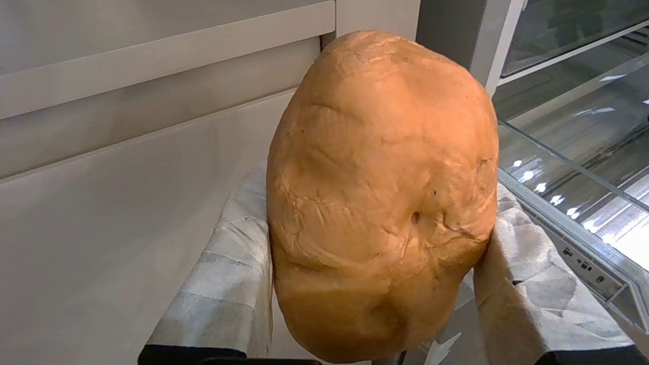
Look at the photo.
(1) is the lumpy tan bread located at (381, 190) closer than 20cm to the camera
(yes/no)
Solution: Yes.
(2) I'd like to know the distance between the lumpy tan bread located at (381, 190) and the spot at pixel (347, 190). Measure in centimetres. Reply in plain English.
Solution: Between the lumpy tan bread located at (381, 190) and the spot at pixel (347, 190), the distance is 0.9cm.
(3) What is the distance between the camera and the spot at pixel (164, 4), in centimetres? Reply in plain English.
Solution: Seen from the camera, the spot at pixel (164, 4) lies at a depth of 21.5cm.
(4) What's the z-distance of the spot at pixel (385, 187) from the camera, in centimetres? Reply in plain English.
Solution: The z-distance from the camera to the spot at pixel (385, 187) is 10.2cm.
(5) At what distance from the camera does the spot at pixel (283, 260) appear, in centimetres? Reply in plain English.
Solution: The spot at pixel (283, 260) appears at a camera distance of 11.5cm.
